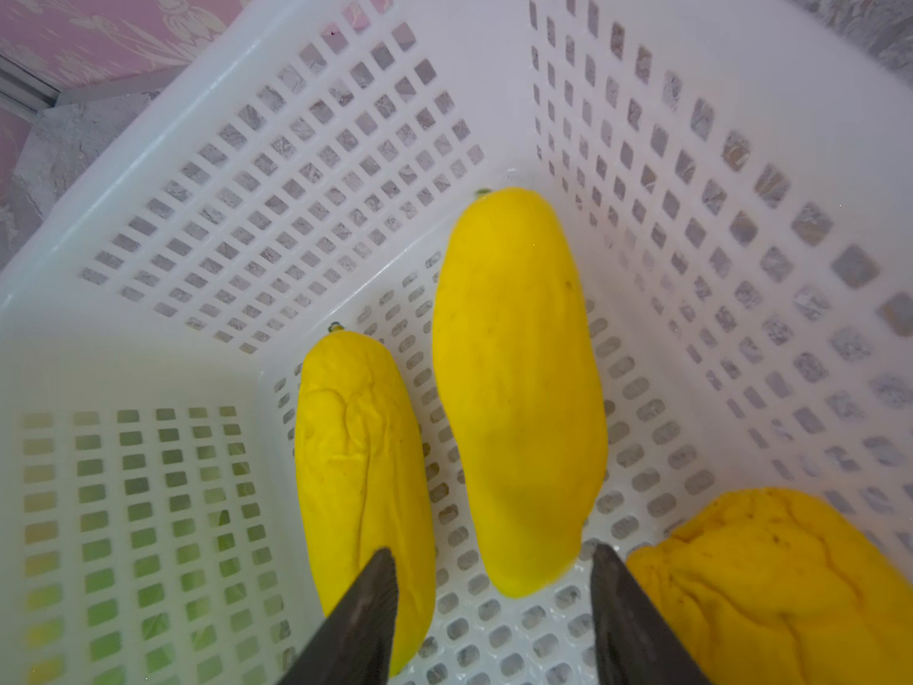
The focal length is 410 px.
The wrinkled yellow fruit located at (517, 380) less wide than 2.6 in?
Yes.
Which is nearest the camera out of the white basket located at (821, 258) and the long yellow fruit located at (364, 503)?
white basket
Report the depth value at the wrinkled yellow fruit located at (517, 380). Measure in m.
0.119
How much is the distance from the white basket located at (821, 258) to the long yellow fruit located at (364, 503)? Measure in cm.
14.7
